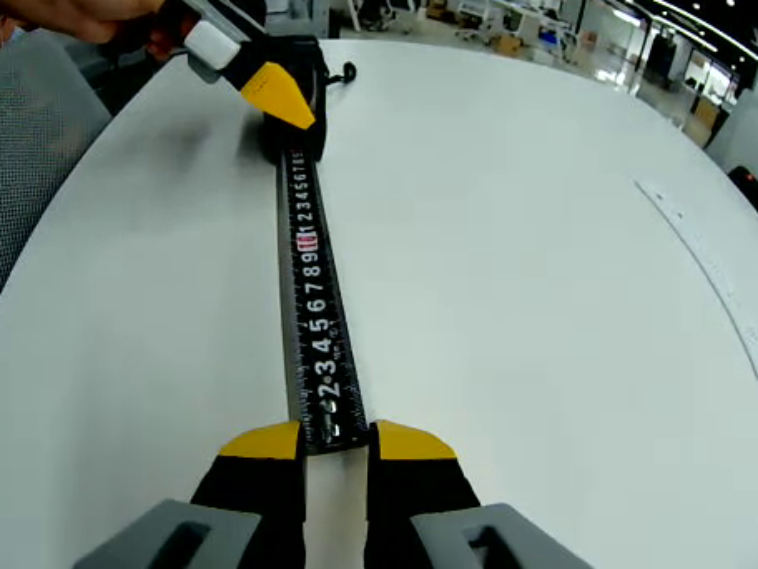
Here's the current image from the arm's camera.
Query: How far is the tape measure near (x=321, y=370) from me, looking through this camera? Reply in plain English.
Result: Measured from the camera, the tape measure near (x=321, y=370) is 125mm away.
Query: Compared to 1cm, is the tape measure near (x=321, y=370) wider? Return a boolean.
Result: True
